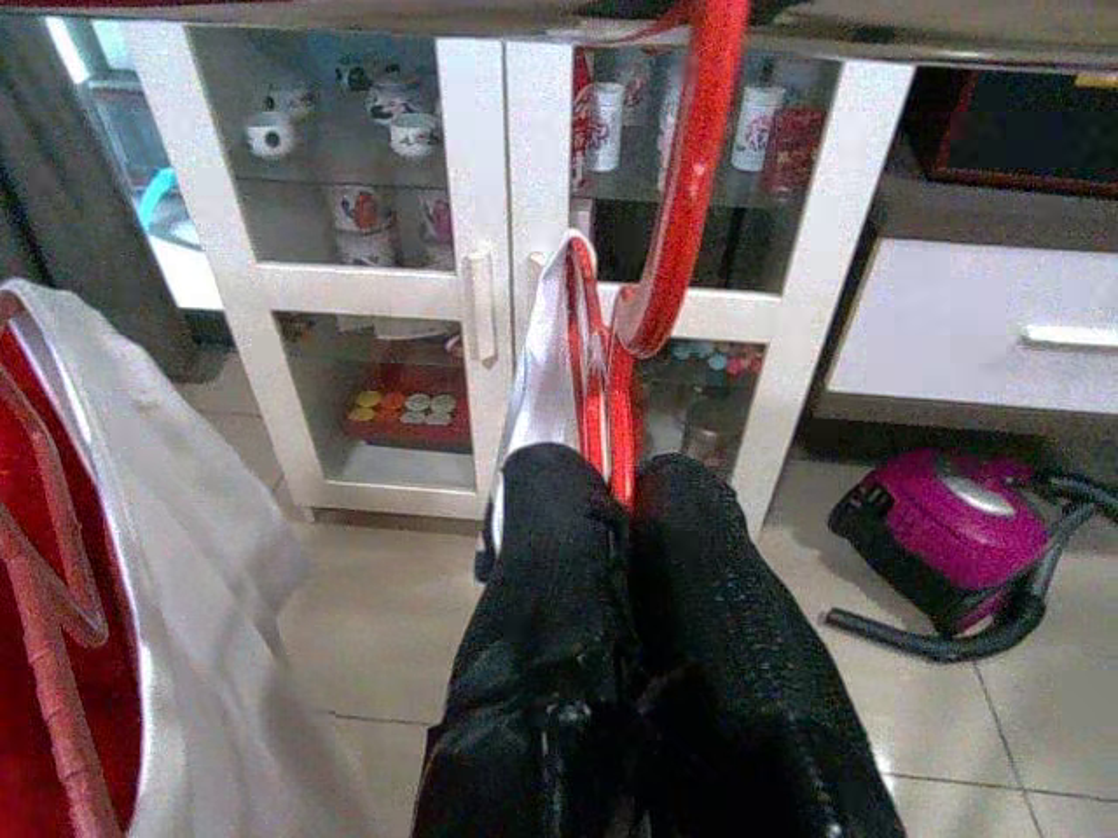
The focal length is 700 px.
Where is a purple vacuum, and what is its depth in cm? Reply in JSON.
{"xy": [940, 522], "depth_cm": 94.2}
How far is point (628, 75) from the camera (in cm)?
67.4
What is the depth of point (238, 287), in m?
0.850
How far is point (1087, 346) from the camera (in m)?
0.780
